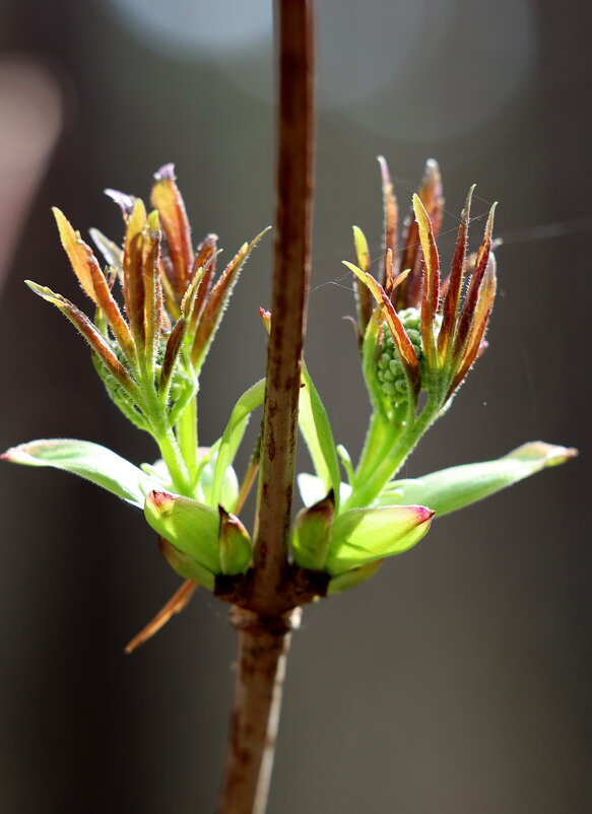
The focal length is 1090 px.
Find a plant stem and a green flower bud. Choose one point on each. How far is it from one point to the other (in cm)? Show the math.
Plant stem: at (393, 458), depth: about 12.6 cm
Green flower bud: at (394, 360), depth: about 12.5 cm
Offset in the image plane: about 1.1 cm
Depth offset = 12.6 - 12.5 = 0.1 cm
Total distance = sqrt(offset in the image plane^2 + depth offset^2) = sqrt(1.1^2 + 0.1^2) = 1.1 cm
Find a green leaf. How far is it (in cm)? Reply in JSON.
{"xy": [476, 479], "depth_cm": 12.9}
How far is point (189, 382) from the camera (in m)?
0.125
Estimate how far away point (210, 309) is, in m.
0.126
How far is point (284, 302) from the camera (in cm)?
9.9
